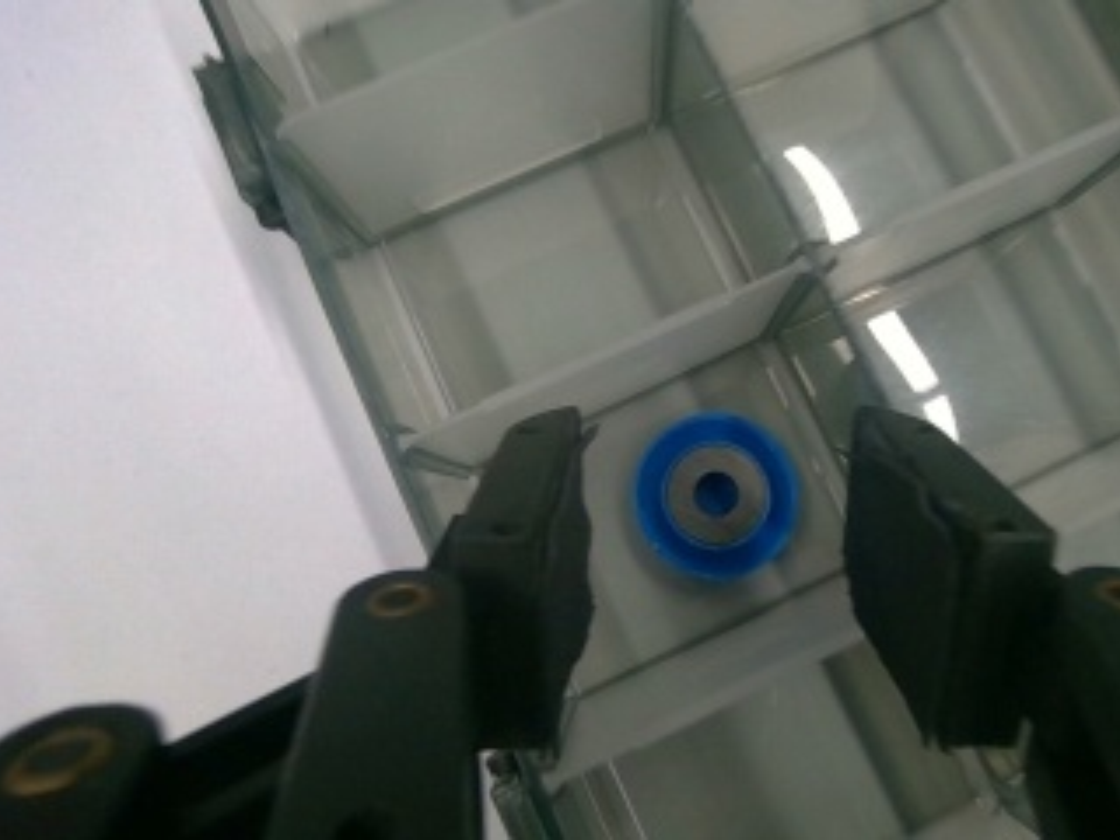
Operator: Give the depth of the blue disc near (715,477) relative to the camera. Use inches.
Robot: It's roughly 5.3 inches from the lens.
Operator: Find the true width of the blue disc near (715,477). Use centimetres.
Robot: My estimate is 2.7 centimetres.
